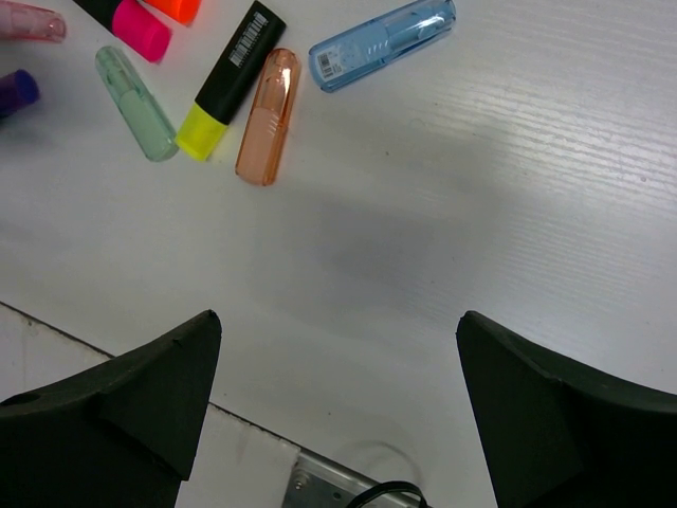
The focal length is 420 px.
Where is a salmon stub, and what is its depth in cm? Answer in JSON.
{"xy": [268, 116], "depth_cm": 25.9}
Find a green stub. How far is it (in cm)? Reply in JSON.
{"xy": [138, 103], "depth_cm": 28.4}
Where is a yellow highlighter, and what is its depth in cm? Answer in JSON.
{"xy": [227, 79], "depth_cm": 25.9}
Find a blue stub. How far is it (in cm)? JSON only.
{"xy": [383, 43], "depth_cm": 22.7}
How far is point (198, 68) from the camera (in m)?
0.28
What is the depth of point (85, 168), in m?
0.33
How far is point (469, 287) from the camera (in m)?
0.26
